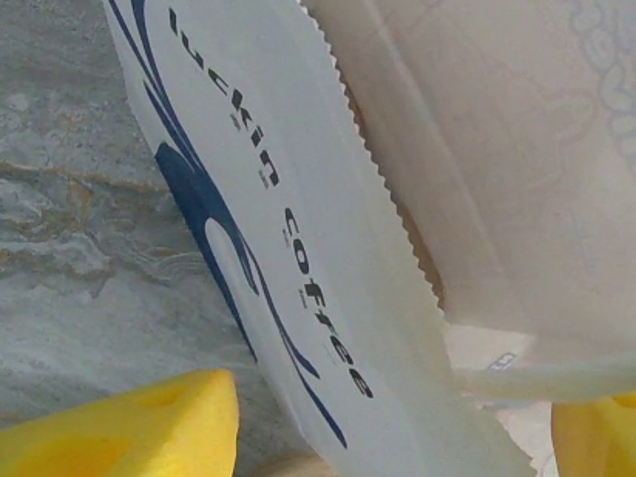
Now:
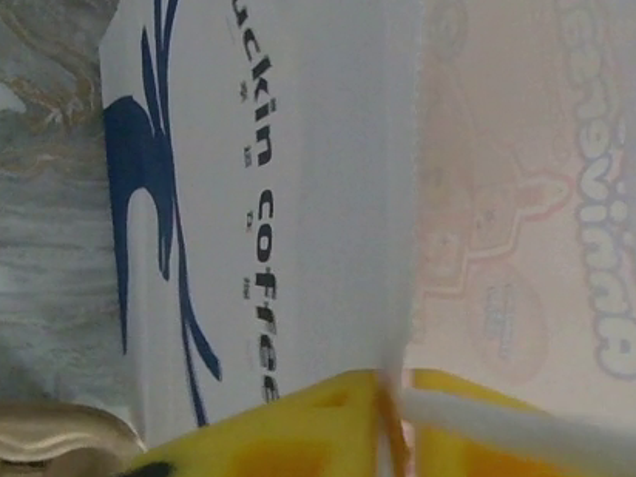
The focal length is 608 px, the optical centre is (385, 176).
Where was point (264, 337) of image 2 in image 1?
moved
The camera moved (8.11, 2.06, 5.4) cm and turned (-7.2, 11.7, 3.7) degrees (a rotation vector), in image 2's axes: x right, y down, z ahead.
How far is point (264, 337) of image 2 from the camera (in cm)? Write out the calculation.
Match in image 1: it moved, so can't triangulate
Estimated depth ~ 15.1 cm
